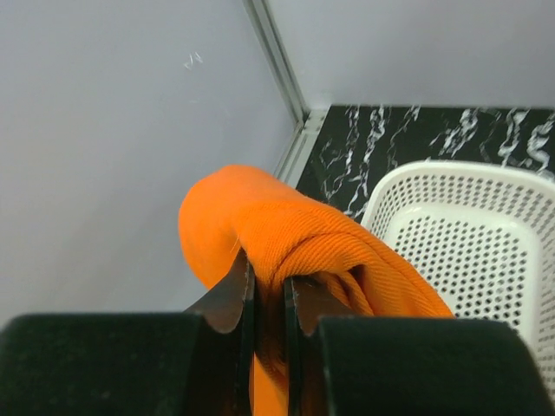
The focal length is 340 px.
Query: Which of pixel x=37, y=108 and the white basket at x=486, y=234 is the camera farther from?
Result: white basket at x=486, y=234
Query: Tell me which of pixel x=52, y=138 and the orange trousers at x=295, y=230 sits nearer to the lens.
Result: orange trousers at x=295, y=230
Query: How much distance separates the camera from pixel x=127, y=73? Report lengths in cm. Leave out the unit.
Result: 40.8
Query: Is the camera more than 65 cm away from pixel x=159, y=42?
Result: Nope.
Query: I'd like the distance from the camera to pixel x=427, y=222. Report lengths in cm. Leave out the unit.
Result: 51.7
